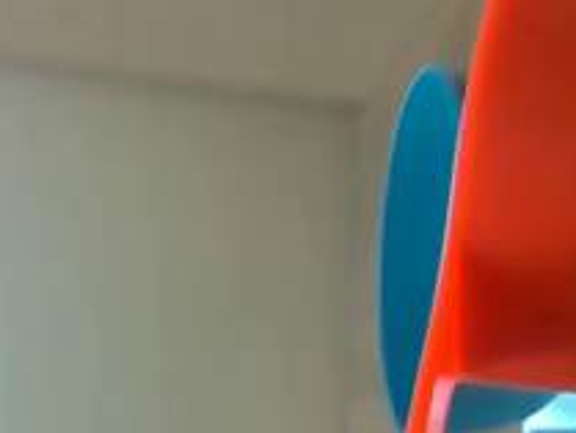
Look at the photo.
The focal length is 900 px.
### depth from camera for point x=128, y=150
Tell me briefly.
The image puts point x=128, y=150 at a depth of 116.2 cm.

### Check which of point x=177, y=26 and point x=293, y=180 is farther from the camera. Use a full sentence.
Looking at point x=177, y=26 and point x=293, y=180, the one further back is point x=293, y=180.

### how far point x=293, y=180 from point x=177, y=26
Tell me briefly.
The distance separating point x=293, y=180 and point x=177, y=26 is roughly 27.6 cm.

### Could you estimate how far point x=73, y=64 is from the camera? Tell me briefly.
From the lens, point x=73, y=64 is about 114.0 cm away.

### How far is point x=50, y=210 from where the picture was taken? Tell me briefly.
From the lens, point x=50, y=210 is about 113.7 cm away.

